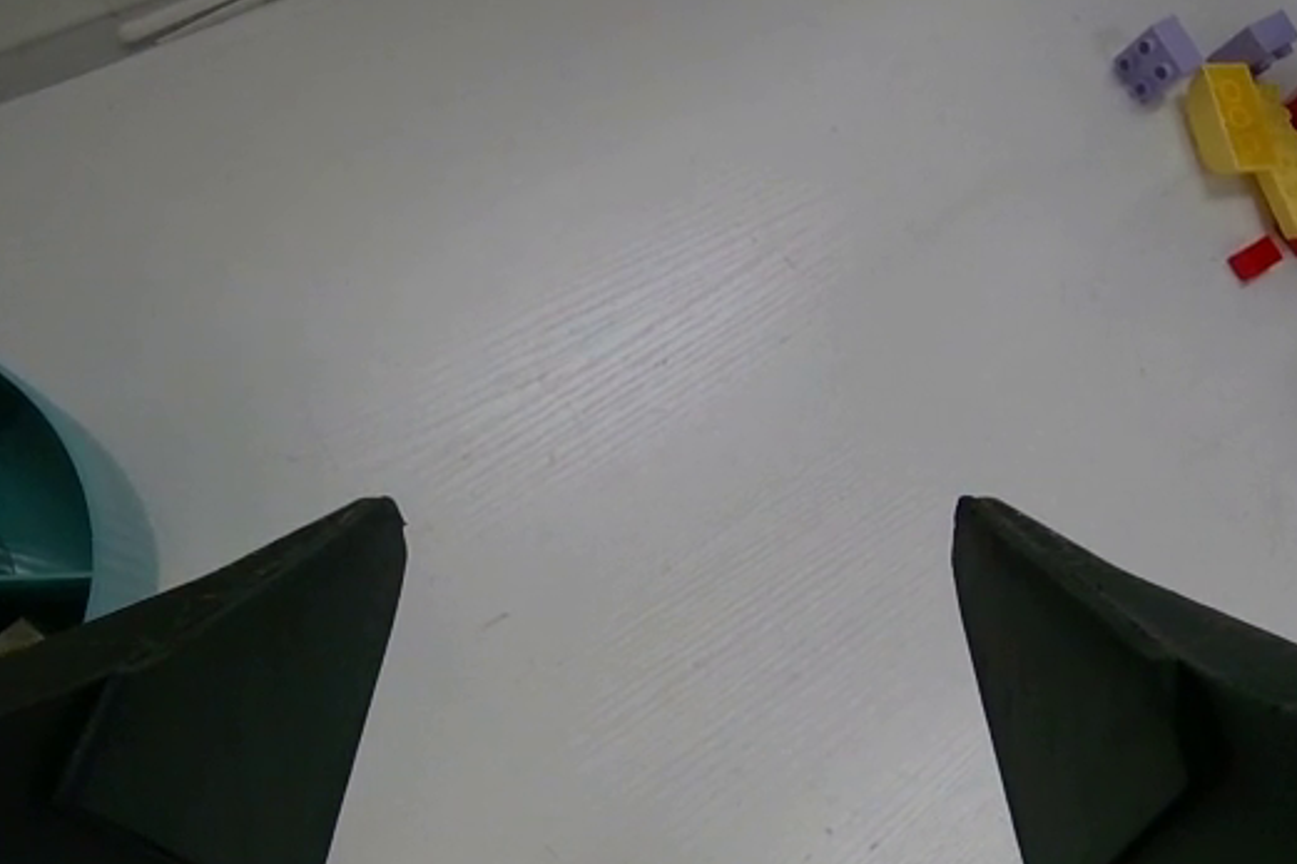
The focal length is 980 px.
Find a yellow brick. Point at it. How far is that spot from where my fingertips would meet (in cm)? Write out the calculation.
Where the fingertips would meet: pixel (670, 518), depth ~ 14.9 cm
Yellow brick: pixel (1231, 125), depth ~ 51.7 cm
Forward = object depth - fingertip depth = 51.7 - 14.9 = 36.8 cm
Right of the fingertips ~ 28.5 cm
Down from the fingertips ~ -17.0 cm
Distance = sqrt(forward**2 + right**2 + down**2) = sqrt(36.8**2 + 28.5**2 + (-17.0)**2) = 49.6 cm
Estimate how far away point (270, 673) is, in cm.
10.6
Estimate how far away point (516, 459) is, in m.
0.393
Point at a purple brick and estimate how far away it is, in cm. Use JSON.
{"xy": [1163, 51], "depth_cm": 50.7}
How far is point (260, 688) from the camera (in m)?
0.103
